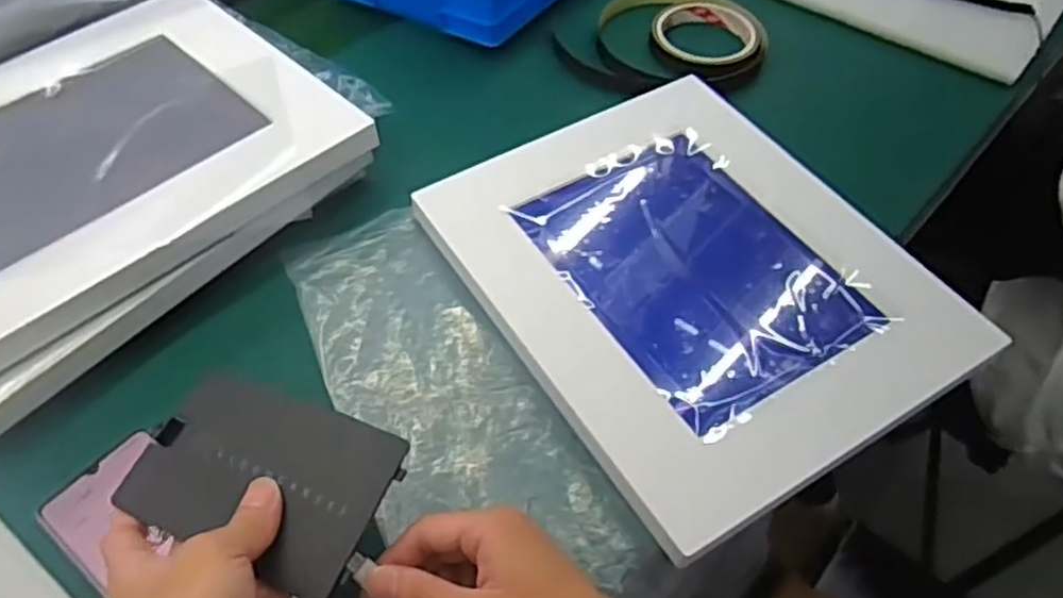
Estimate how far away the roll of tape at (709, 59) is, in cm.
63.9
